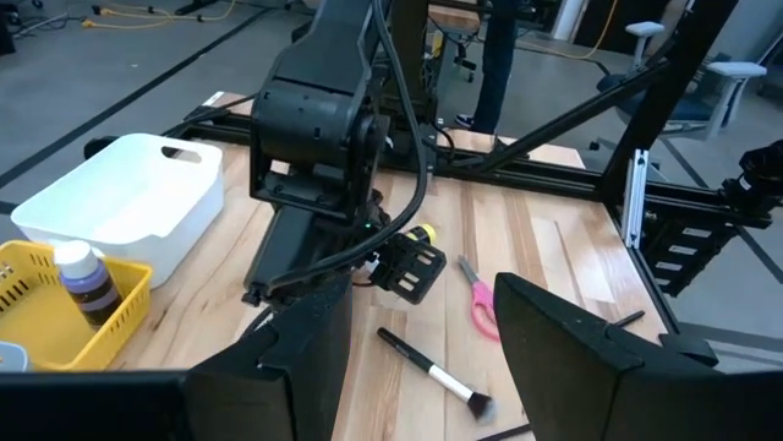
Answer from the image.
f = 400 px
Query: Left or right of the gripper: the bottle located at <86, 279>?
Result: Left.
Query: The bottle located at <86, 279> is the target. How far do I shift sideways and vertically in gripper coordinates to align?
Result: Left: 28.0 centimeters and down: 10.7 centimeters.
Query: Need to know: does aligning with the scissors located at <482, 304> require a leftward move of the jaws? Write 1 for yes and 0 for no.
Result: 0
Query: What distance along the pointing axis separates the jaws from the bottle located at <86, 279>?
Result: Around 20.8 centimeters.
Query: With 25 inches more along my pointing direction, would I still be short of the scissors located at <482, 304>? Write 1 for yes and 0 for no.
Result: 0
